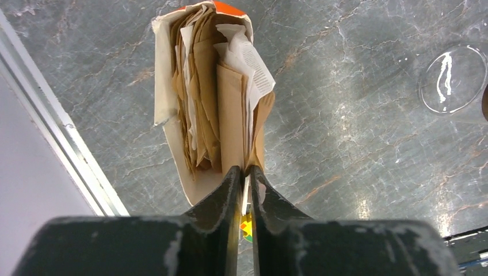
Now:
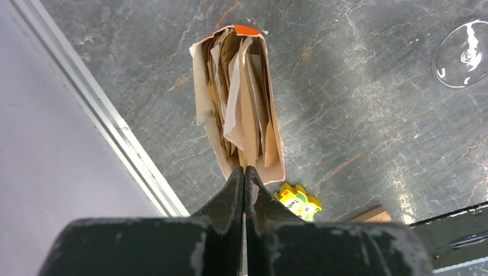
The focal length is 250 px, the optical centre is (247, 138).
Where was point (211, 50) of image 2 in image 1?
[181, 30]
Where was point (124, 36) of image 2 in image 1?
[77, 13]
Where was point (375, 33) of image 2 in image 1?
[365, 46]
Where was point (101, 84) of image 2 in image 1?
[42, 68]
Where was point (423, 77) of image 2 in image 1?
[409, 99]
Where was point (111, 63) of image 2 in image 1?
[57, 44]
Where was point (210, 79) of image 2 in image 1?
[177, 68]
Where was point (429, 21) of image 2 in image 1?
[419, 41]
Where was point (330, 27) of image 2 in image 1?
[318, 34]
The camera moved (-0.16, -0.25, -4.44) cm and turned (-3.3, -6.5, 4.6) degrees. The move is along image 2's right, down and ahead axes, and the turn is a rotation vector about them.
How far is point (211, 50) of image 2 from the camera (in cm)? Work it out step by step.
In image 1: (181, 30)
Lens distortion: small
Corrected for the turn = (181, 30) rotated by (3.3, 6.5, -4.6) degrees = (200, 20)
Disparity in y = 20 − 50 = -30 px
Pixels from centre = 20 − 138 = -118 px
Depth = (focal length × move down − pixels from centre × move ahead) / disparity = (250 × (-0.25) − (-118) × (-4.44)) / (-30) = (-62.5 − 523.92) / (-30) = -586.42 / (-30) = 19.5 cm
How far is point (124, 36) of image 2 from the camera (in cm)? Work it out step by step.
In image 1: (77, 13)
Lens distortion: small
Corrected for the turn = (77, 13) rotated by (3.3, 6.5, -4.6) degrees = (102, 17)
Disparity in x = 102 − 124 = -22 px
Pixels from centre = 102 − 247 = -145 px
Depth = (focal length × move right − pixels from centre × move ahead) / disparity = (250 × (-0.16) − (-145) × (-4.44)) / (-22) = (-40 − 643.8) / (-22) = -683.8 / (-22) = 31.1 cm
